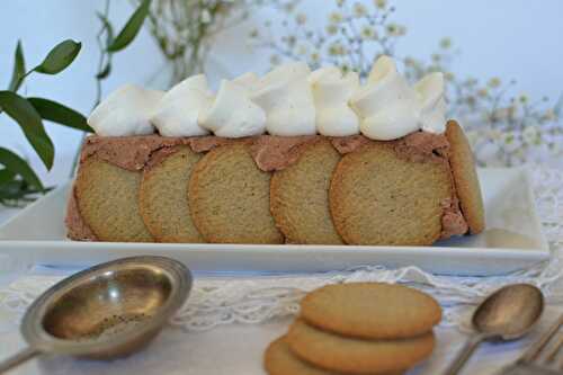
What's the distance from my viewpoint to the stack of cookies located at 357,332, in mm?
425 mm

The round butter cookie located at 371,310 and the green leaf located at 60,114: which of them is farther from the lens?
The green leaf

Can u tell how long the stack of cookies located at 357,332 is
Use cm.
7.6 cm

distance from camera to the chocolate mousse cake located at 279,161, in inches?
21.1 in

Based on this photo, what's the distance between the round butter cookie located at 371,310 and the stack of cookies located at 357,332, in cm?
1.7 cm

